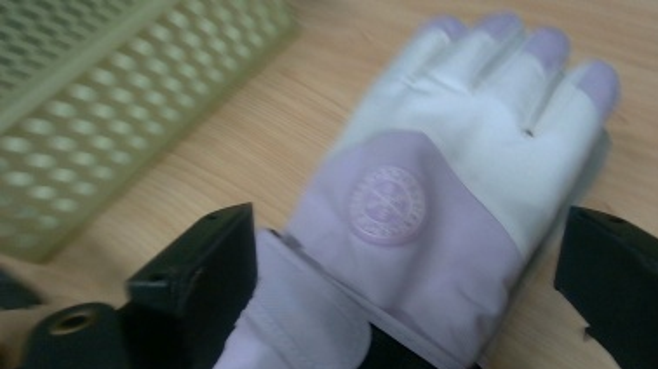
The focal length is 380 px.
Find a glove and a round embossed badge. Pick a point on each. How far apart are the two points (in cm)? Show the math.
Glove: at (392, 261), depth ~ 12.9 cm
Round embossed badge: at (389, 197), depth ~ 13.4 cm
Offset in the image plane ~ 2.2 cm
Depth offset = 13.4 - 12.9 = 0.5 cm
Straight-line distance = sqrt(offset in the image plane**2 + depth offset**2) = sqrt(2.2**2 + 0.5**2) = 2.3 cm
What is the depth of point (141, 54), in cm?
23.7
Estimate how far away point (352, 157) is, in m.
0.15
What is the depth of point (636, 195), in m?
0.20
